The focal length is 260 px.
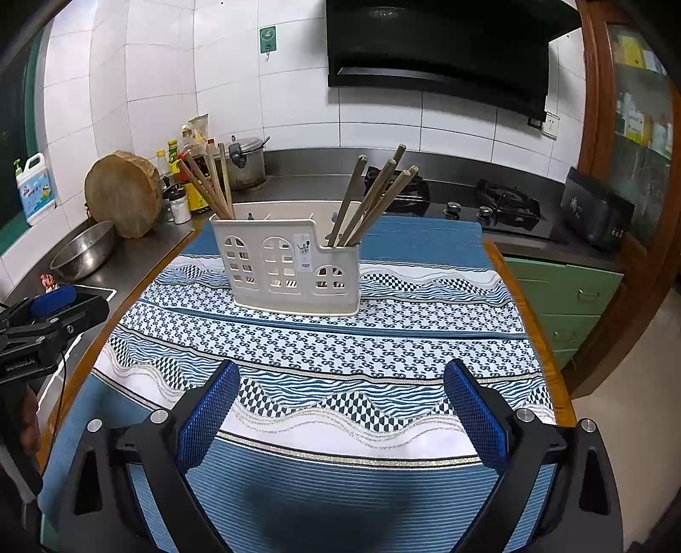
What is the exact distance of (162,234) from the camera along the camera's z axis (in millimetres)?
664

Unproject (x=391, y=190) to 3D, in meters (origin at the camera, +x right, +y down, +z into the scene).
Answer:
(0.047, -0.089, 0.221)

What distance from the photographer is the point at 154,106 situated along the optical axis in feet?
1.98

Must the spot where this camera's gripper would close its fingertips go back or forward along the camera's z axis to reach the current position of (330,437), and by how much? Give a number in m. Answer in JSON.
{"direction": "forward", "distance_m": 0.104}

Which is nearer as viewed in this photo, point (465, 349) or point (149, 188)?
point (465, 349)

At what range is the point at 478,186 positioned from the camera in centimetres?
84.2

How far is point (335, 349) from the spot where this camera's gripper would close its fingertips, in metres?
0.19

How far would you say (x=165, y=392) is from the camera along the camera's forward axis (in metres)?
0.26

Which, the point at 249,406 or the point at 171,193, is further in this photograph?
the point at 171,193

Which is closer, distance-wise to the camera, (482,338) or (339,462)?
(339,462)

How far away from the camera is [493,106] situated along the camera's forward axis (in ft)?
2.40

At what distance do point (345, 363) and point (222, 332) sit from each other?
0.18m

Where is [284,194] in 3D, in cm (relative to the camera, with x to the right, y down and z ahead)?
(-18.7, -32.3, 84.0)

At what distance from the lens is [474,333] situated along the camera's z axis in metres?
0.32

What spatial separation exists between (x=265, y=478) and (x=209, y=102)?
4.299ft

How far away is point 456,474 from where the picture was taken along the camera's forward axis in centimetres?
19.0

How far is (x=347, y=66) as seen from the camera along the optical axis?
2.308 feet

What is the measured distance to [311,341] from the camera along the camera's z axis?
331 millimetres

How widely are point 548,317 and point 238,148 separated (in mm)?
1221

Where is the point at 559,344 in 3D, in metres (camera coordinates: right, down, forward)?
(0.917, 0.229, 0.790)

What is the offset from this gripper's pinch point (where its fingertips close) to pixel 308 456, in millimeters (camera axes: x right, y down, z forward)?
(-31, 126, 88)

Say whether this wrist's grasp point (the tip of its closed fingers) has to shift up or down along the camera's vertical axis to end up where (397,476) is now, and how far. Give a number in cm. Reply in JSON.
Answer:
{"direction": "down", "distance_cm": 14.0}

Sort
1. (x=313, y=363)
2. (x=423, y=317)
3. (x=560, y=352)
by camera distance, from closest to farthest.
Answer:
(x=313, y=363)
(x=423, y=317)
(x=560, y=352)

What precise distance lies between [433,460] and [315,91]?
114.3 cm

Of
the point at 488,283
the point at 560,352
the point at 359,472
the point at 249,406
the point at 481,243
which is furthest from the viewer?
the point at 560,352

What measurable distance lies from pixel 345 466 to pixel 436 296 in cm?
27.6

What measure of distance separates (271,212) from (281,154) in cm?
80.8
